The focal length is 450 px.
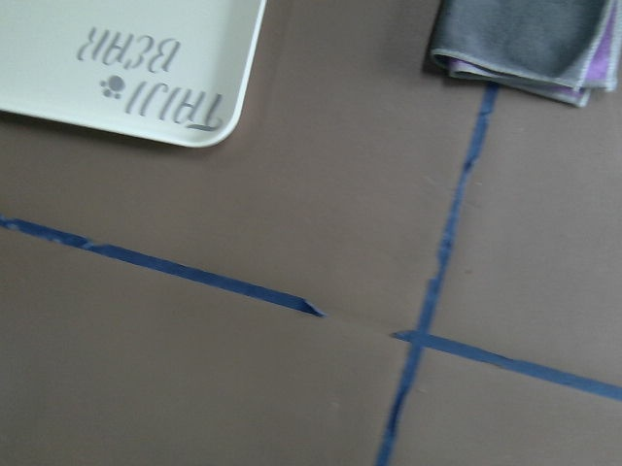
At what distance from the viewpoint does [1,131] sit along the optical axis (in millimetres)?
365

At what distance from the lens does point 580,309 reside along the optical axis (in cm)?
32.8

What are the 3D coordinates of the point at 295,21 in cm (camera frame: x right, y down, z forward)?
(-1.3, -16.5, 35.4)

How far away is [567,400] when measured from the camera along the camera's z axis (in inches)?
12.79

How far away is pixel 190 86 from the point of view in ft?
1.165

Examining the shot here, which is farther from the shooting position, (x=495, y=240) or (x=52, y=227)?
(x=52, y=227)

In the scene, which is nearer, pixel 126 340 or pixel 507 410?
pixel 507 410

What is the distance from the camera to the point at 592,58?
0.326 metres

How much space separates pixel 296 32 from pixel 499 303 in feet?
0.849

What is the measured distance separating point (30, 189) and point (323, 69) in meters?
0.253

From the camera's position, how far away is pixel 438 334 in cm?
33.4

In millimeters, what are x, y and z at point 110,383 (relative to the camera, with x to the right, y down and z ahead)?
(-157, 118, 348)

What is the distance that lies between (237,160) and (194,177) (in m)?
0.036

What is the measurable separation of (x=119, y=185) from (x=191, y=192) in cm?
5.9

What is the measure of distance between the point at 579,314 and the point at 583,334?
0.015m

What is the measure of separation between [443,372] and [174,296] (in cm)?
21.1

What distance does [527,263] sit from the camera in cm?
33.2

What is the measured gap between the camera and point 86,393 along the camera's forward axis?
349 mm

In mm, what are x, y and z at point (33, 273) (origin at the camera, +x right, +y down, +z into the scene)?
(-222, 33, 357)

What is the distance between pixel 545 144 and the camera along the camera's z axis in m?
0.336
